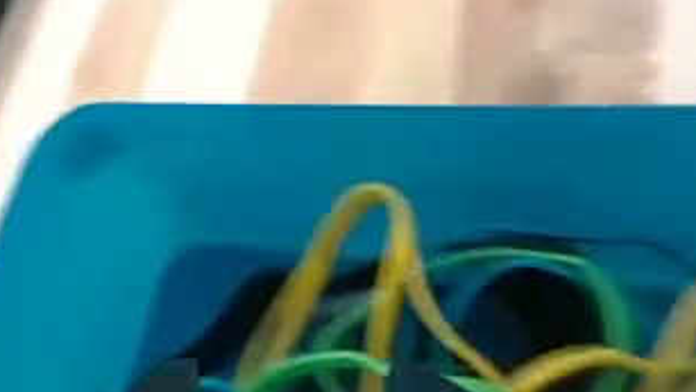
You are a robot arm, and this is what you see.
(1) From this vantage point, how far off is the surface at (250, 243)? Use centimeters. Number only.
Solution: 23.1
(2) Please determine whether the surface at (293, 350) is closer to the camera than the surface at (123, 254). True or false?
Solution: True.
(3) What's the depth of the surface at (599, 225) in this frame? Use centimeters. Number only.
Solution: 17.9
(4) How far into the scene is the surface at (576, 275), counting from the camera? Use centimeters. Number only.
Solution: 16.2
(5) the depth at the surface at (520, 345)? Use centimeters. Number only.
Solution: 17.2
